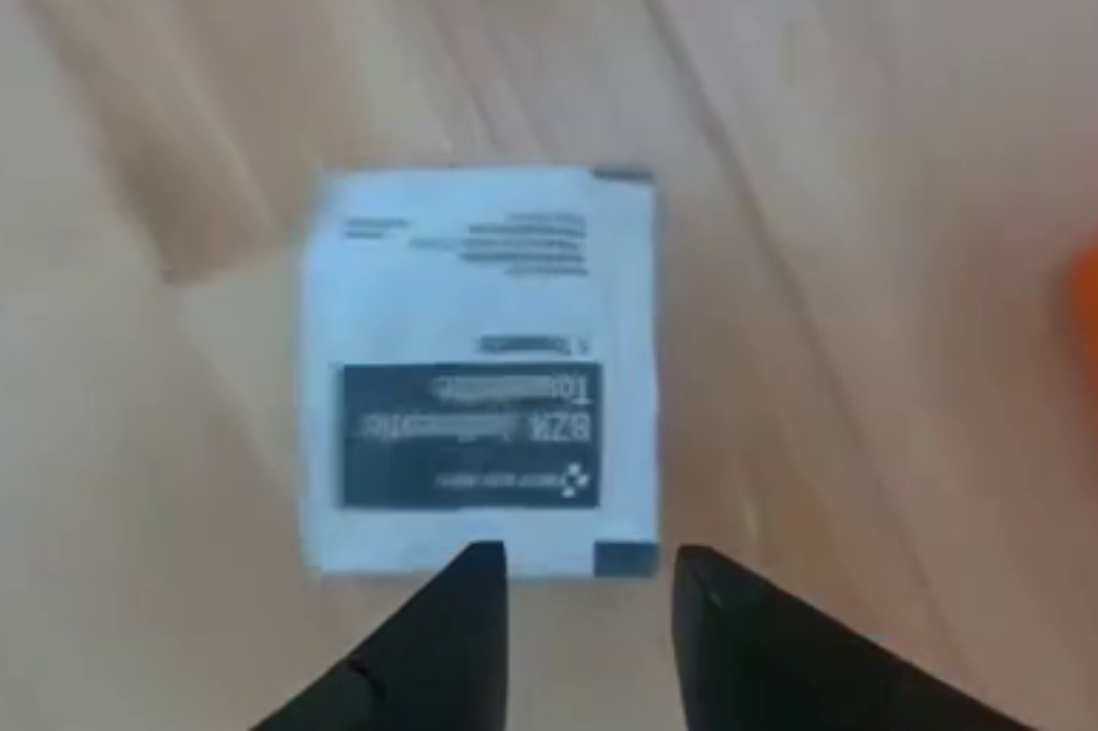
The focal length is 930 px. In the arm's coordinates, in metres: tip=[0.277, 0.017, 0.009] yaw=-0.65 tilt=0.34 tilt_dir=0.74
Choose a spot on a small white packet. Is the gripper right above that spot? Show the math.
Small white packet: pixel (482, 399)
Spot straight below the gripper: (571, 553)
Gap right in the picture ≈ -0.012 m
Gap up in the picture ≈ 0.021 m
Picture right, in the arm's axes = (cos(yaw), sin(yaw)) = (cos(-0.65), sin(-0.65)) = (0.796, -0.605)
Picture up, in the arm's axes = (-sin(yaw), cos(yaw)) = (0.605, 0.796)
Move = gap right · picture right + gap up · picture up = -0.012 · (0.796, -0.605) + 0.021 · (0.605, 0.796) = (0.003, 0.024) m
Goal = tip + move = (0.277, 0.017) + (0.003, 0.024) = (0.280, 0.041) m
Length of the move = √(0.003² + 0.024²) = 0.024 m
Lined up (within 0.02 m)? 0.024 ≥ 0.02, so no
